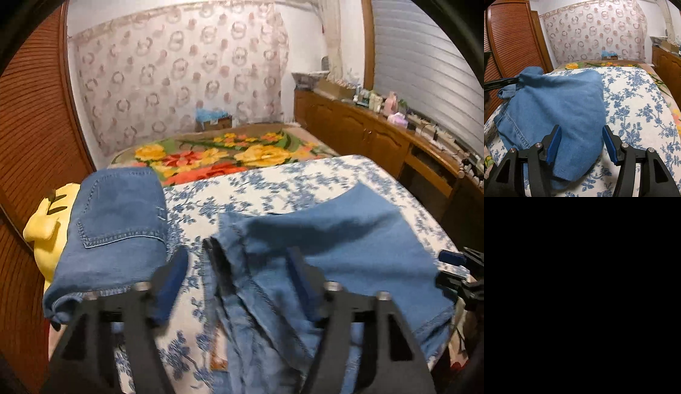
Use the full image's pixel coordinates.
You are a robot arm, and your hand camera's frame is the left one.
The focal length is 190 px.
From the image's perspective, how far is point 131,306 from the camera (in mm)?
61

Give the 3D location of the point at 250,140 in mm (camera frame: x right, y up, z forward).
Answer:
(85, 399, 1144)

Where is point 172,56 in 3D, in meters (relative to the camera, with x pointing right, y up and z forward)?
(-0.615, 1.401, 1.301)

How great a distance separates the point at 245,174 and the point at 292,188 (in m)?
0.096

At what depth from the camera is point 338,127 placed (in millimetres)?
1396

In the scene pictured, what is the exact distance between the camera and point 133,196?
24.6 centimetres

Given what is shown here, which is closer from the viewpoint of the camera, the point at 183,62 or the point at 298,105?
the point at 183,62

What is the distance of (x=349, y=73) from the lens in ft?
4.299

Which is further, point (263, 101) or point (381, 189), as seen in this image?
point (263, 101)

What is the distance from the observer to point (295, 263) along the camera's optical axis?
94 mm

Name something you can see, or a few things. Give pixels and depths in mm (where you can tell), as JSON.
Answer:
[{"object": "flowered blanket", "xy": [230, 154], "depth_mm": 987}, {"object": "wooden cabinet", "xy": [363, 134], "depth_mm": 1156}, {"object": "yellow plush toy", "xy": [48, 224]}]

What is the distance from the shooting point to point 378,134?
1.013 metres

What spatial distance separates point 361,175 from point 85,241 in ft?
1.723

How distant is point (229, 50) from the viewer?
1.391m

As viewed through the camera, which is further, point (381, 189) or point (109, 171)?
point (381, 189)

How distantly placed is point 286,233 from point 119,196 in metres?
0.237

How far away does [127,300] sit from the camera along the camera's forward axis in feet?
0.208

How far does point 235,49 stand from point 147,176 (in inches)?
73.27
